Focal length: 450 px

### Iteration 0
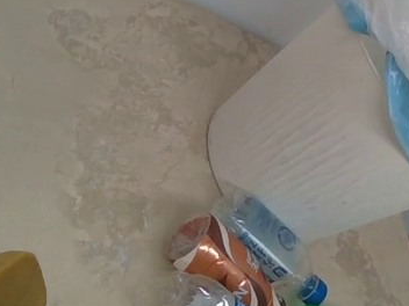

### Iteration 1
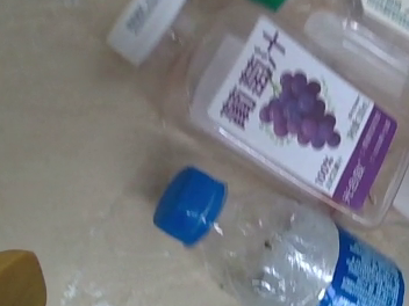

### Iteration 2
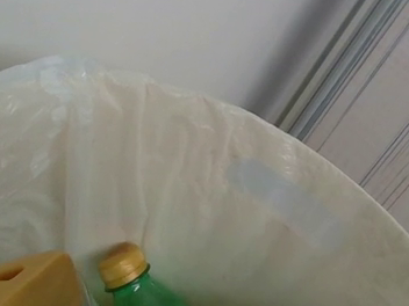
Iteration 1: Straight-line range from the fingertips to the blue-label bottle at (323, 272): 0.104 m.
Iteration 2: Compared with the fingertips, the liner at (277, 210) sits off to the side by 0.009 m right.
